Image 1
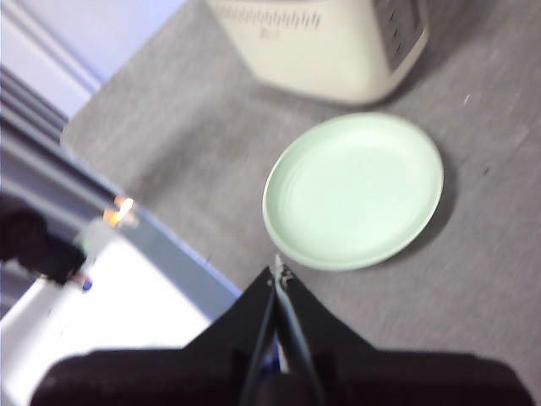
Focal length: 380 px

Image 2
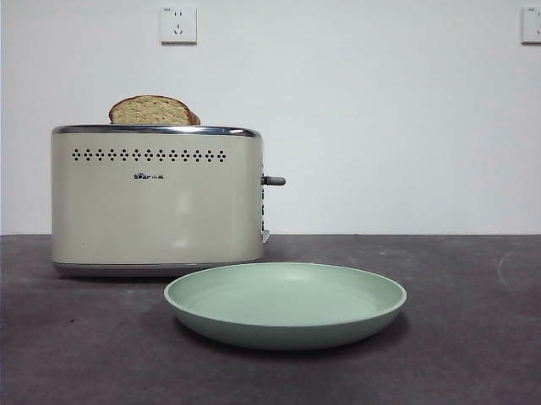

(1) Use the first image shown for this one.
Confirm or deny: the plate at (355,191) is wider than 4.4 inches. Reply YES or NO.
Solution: YES
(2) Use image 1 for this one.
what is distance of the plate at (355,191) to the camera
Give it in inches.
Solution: 17.1
